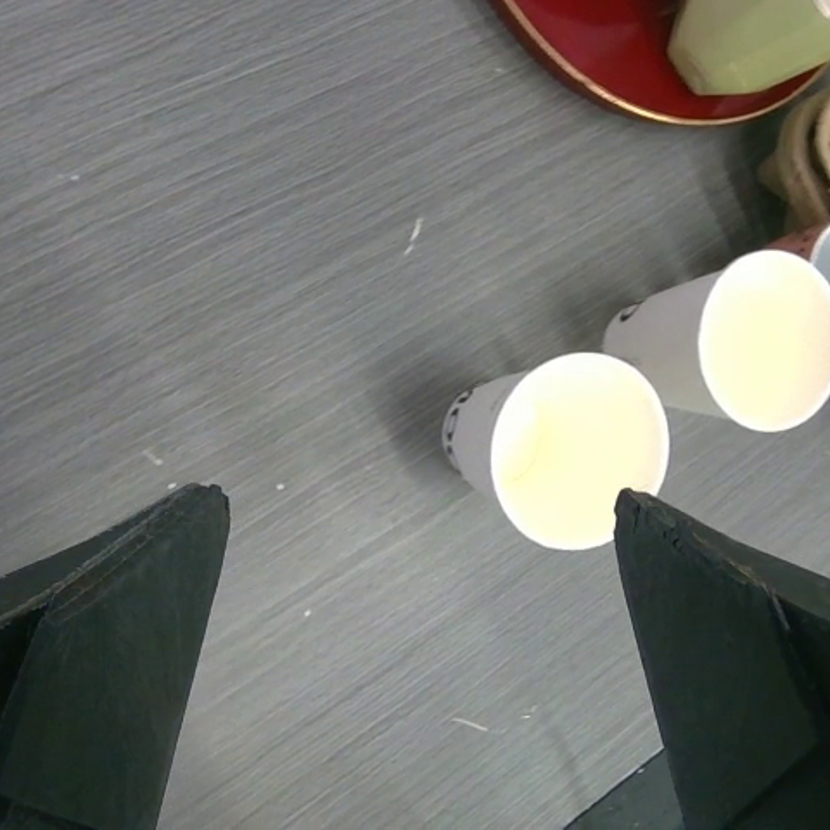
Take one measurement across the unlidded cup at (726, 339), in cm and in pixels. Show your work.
True size ≈ 8.2 cm
Endpoints: (700, 279), (766, 431)
Apparent size = √((766 - 700)² + (431 - 279)²) = 166 px
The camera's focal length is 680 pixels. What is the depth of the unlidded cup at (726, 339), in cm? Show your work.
Depth = focal length · true size / apparent size = 680 · 8.2 / 166 = 33.6 cm
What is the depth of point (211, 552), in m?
0.139
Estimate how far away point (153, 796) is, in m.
0.111
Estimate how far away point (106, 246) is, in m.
0.340
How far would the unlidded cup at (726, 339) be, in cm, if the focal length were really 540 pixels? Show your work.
Depth = focal length · true size / apparent size = 540 · 8.2 / 166 = 26.7 cm
